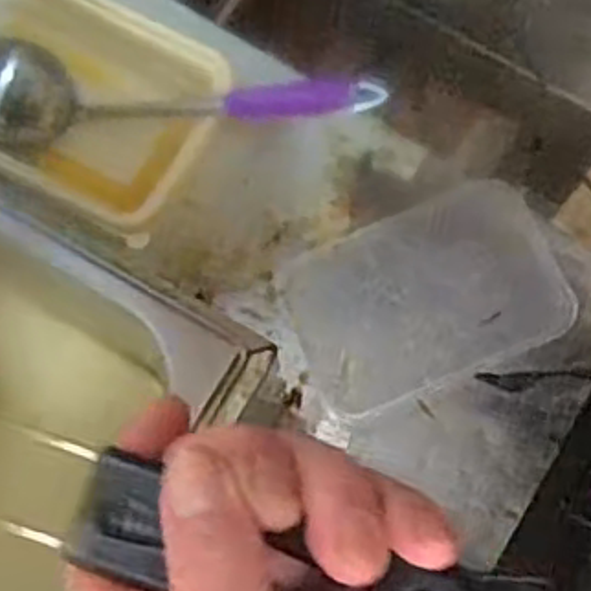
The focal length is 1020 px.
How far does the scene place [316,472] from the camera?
264mm

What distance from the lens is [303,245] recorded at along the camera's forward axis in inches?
25.16

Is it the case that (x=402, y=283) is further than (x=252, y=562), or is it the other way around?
(x=402, y=283)

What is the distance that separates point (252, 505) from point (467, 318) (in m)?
0.385

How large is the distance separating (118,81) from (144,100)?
2.0 cm

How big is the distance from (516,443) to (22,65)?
1.227 feet

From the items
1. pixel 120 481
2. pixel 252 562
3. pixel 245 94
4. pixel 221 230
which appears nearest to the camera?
pixel 252 562

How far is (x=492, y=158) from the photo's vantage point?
80.6 cm

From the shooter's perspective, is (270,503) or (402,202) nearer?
(270,503)

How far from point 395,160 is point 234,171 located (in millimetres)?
103

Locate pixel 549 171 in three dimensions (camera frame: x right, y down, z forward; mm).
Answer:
(202, -98, 805)

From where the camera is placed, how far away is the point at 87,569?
28.1 centimetres

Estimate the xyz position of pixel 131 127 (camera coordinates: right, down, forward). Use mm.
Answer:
(-101, -104, 651)

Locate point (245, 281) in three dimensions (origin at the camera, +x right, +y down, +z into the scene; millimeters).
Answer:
(-30, -8, 635)

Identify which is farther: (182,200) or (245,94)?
(182,200)

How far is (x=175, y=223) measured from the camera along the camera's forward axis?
63.9cm

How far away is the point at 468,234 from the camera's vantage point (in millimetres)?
639

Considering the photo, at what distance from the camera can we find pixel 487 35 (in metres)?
0.692

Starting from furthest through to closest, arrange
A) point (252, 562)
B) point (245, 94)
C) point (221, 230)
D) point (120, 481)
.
point (221, 230) > point (245, 94) > point (120, 481) > point (252, 562)

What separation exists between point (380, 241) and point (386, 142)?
0.217 feet

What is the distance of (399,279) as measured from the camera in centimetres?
63.0

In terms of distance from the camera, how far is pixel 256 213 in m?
0.644
